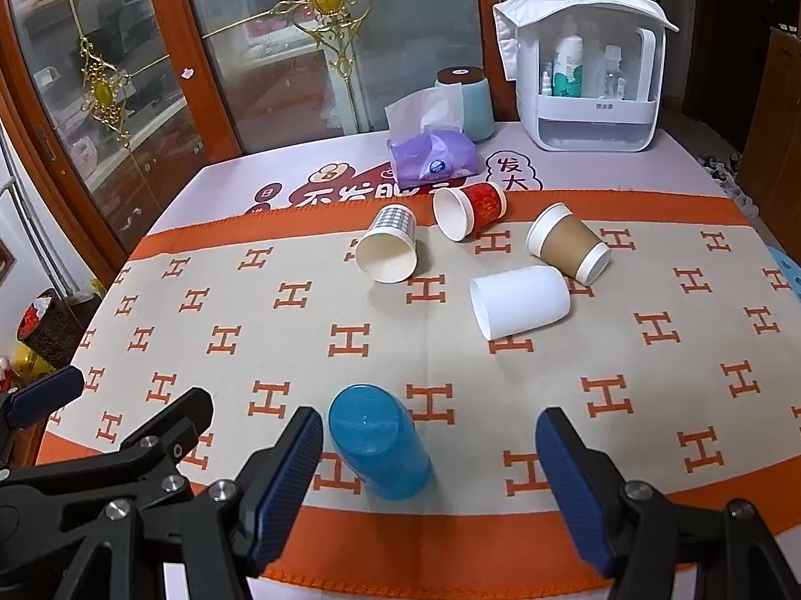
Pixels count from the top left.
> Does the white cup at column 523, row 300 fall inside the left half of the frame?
no
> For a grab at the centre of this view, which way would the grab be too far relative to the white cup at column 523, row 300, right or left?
left
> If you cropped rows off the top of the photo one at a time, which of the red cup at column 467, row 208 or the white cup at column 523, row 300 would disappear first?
the red cup
